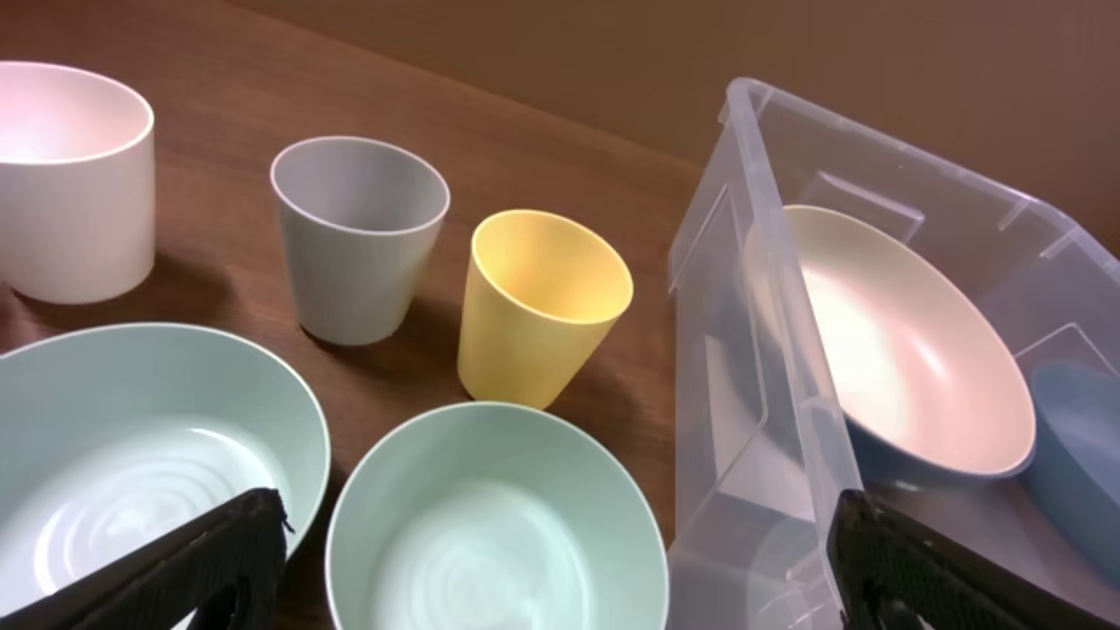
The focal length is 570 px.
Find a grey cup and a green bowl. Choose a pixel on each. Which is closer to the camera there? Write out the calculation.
Grey cup: pixel (363, 198), depth ≈ 29.5 cm
Green bowl: pixel (492, 536), depth ≈ 24.2 cm
Depths: 24.2 < 29.5
Closer to the camera: green bowl
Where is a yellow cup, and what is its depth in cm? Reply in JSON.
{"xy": [550, 286], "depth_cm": 30.2}
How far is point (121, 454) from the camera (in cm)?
21.8
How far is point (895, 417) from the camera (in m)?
0.360
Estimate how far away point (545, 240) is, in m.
0.288
